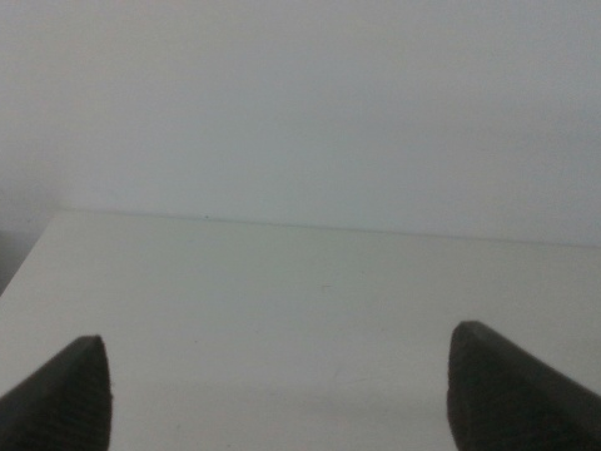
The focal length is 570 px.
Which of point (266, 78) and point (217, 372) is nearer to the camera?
point (217, 372)

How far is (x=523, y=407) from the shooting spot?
90 mm

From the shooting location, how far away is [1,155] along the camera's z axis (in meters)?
0.609

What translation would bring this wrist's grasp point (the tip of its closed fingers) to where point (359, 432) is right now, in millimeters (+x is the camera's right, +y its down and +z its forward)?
(46, 119, 295)

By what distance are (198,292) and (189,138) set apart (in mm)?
175

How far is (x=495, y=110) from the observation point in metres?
0.613

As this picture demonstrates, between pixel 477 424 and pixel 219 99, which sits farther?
pixel 219 99

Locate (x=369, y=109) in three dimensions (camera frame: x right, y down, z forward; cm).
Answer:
(7.3, -12.2, 60.5)

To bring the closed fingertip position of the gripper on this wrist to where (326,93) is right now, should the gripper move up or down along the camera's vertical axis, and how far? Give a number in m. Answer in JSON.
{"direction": "up", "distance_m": 0.169}

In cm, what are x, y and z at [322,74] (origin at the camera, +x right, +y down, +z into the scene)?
(2.2, -15.5, 58.7)

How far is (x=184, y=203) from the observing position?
25.44 inches

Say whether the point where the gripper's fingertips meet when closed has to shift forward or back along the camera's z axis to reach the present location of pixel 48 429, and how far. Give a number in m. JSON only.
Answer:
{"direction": "back", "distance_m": 0.032}

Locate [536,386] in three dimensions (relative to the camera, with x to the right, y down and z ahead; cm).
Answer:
(3.6, 2.5, 9.0)

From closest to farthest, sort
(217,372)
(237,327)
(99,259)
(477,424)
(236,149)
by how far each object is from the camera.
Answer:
(477,424)
(217,372)
(237,327)
(99,259)
(236,149)

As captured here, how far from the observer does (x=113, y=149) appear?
0.612m

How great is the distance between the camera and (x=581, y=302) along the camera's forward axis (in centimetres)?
61.2

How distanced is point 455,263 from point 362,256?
0.342 feet

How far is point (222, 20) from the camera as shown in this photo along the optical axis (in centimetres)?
55.8

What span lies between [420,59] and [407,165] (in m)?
0.114

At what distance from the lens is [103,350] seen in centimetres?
11.4

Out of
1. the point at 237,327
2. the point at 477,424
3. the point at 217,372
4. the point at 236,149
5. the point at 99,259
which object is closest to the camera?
the point at 477,424

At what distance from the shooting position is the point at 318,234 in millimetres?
665

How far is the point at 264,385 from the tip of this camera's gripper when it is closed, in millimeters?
340

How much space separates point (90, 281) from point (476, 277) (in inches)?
15.80

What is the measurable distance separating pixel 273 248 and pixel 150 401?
248 mm

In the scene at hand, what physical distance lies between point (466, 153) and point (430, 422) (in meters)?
0.313

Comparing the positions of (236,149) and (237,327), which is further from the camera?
(236,149)
